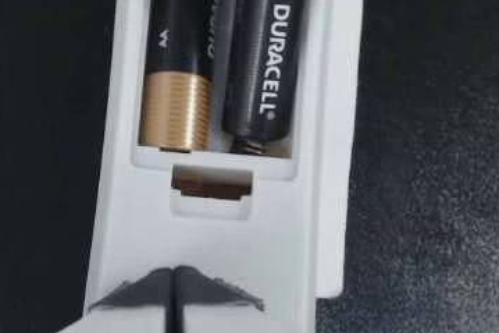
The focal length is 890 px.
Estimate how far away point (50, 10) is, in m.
0.207
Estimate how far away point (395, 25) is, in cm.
20.7
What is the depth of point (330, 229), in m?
0.189
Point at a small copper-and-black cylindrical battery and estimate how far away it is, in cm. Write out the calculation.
Location: (178, 43)
Opposite edges: (149, 33), (210, 36)
Apparent size = √((210 − 149)² + (36 − 33)²) = 61 px
Actual size ≈ 1.2 cm
Depth = focal length × actual size / apparent size = 890 × 1.2 / 61 = 17.5 cm
